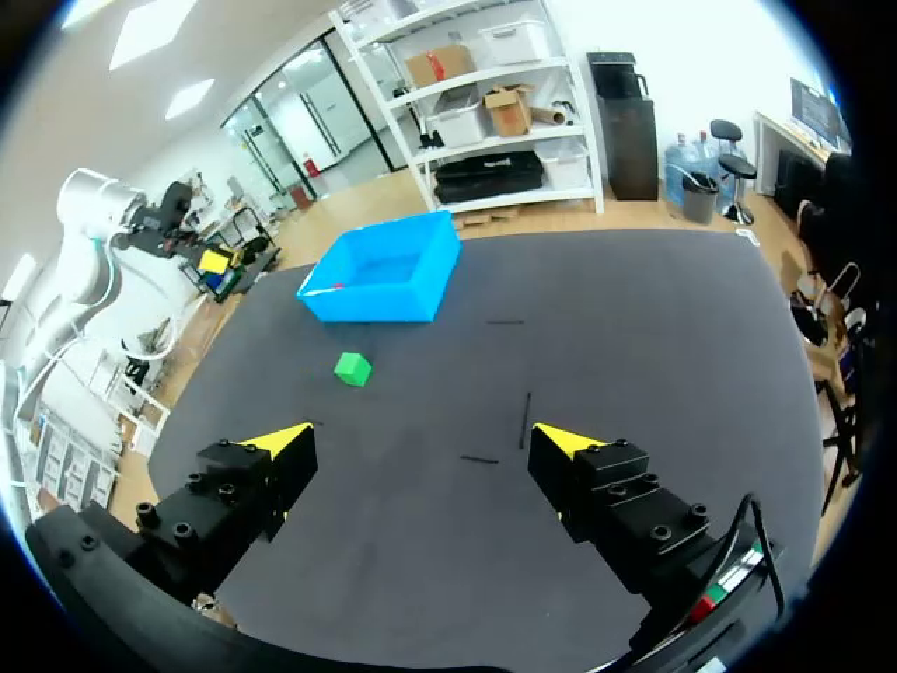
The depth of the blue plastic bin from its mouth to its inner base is 7cm.
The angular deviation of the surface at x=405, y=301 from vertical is 4 deg.
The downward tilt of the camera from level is 47 deg.
